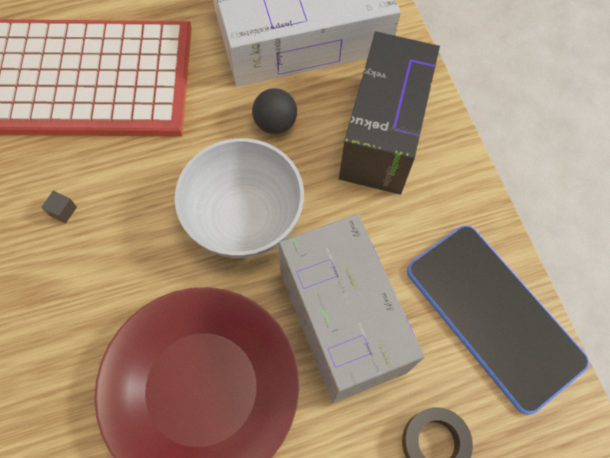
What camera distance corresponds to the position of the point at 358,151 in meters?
0.516

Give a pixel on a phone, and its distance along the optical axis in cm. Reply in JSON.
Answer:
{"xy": [498, 319], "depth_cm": 51.8}

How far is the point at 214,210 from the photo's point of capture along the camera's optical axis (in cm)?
55.5

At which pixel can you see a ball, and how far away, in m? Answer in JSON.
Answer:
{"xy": [274, 111], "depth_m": 0.555}

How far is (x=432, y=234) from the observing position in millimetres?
555

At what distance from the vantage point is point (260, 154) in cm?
54.6

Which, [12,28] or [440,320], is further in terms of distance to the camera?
[12,28]

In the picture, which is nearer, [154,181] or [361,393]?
[361,393]

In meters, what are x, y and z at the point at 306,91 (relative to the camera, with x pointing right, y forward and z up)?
(0.002, 0.611, 0.137)

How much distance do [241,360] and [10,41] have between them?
1.288 ft

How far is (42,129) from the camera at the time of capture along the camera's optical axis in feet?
1.888

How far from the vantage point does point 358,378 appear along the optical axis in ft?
1.414

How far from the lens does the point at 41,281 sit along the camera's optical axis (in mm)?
532

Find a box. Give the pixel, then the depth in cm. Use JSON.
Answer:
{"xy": [347, 308], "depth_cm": 45.0}

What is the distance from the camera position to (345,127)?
0.596m

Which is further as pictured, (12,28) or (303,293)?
(12,28)

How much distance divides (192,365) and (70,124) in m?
0.257

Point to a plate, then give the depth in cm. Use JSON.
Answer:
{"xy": [197, 380], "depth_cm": 49.9}

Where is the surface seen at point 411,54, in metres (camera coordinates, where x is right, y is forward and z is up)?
(0.094, 0.543, 0.155)

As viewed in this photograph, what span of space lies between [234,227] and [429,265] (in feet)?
0.578

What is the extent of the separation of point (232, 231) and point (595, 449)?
13.73 inches
